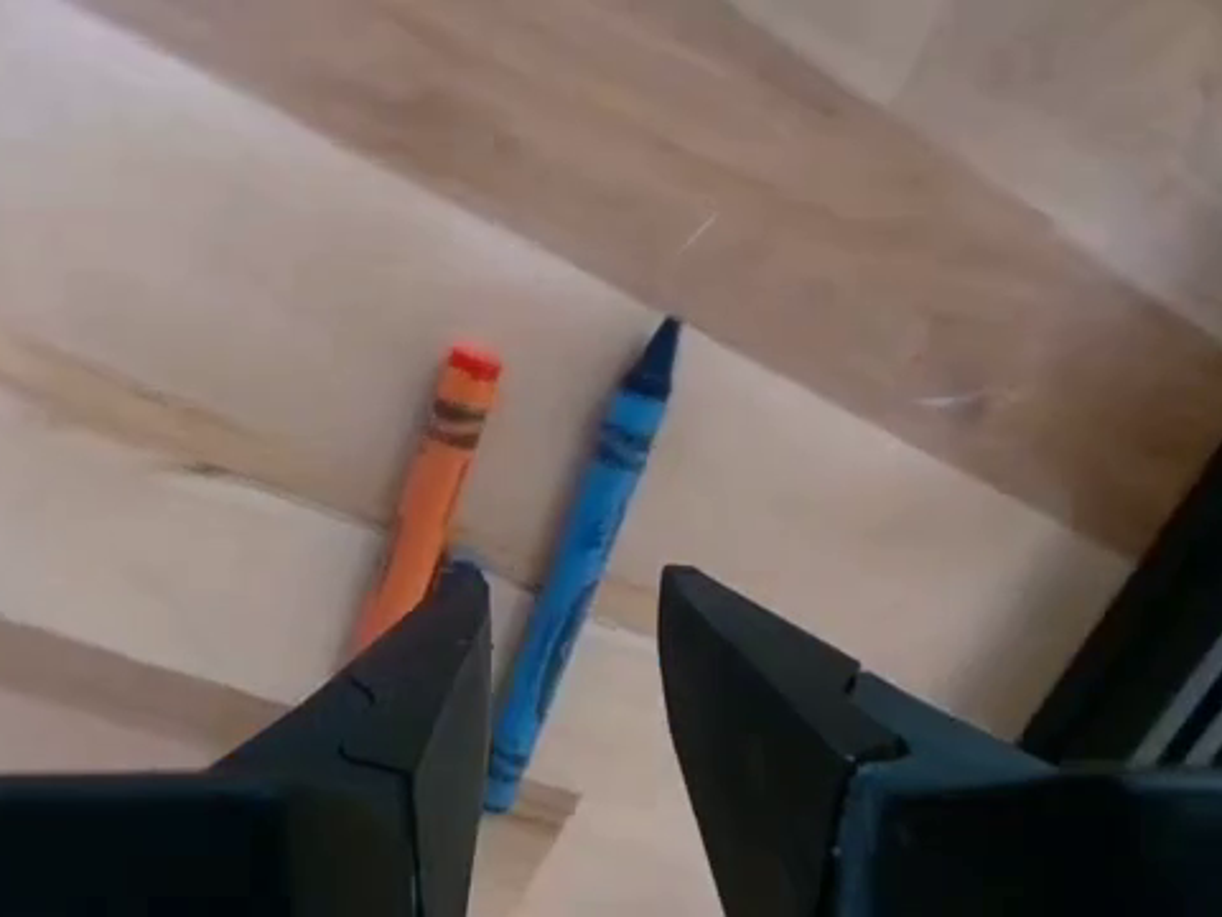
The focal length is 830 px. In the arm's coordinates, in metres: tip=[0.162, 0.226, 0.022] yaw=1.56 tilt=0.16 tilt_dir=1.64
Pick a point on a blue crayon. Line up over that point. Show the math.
Blue crayon: at (576, 566)
Going straight down, the gripper lands at: (541, 502)
Error right in the picture ≈ 0.005 m
Error up in the picture ≈ -0.009 m
Picture right, in the arm's axes = (cos(yaw), sin(yaw)) = (cos(1.56), sin(1.56)) = (0.011, 1.000)
Picture up, in the arm's axes = (-sin(yaw), cos(yaw)) = (-1.000, 0.011)
Move = error right × picture right + error up × picture up = 0.005 × (0.011, 1.000) + (-0.009) × (-1.000, 0.011) = (0.009, 0.005) m
Goal = tip + move = (0.162, 0.226) + (0.009, 0.005) = (0.171, 0.231) m
Length of the move = √(0.009² + 0.005²) = 0.010 m
Lined up before the move (within 0.02 m)? 0.010 < 0.02, so yes
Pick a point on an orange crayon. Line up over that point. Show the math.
Orange crayon: at (431, 497)
Going straight down, the gripper lands at: (541, 502)
Error right in the picture ≈ -0.019 m
Error up in the picture ≈ 0.005 m
Picture right, in the arm's axes = (cos(yaw), sin(yaw)) = (cos(1.56), sin(1.56)) = (0.011, 1.000)
Picture up, in the arm's axes = (-sin(yaw), cos(yaw)) = (-1.000, 0.011)
Move = error right × picture right + error up × picture up = -0.019 × (0.011, 1.000) + 0.005 × (-1.000, 0.011) = (-0.005, -0.019) m
Goal = tip + move = (0.162, 0.226) + (-0.005, -0.019) = (0.157, 0.207) m
Length of the move = √((-0.005)² + (-0.019)²) = 0.01965 m
Lined up before the move (within 0.02 m)? 0.01965 < 0.02, so yes
